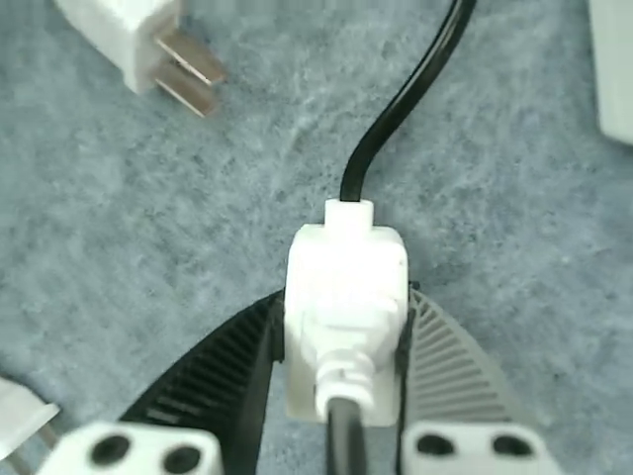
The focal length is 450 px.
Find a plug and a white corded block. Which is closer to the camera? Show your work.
Plug: at (136, 34), depth ≈ 8.6 cm
White corded block: at (348, 264), depth ≈ 10.7 cm
Depths: 8.6 < 10.7
Closer: plug
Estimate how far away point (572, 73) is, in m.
0.102
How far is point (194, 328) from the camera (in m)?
0.137
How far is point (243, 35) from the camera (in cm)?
10.4
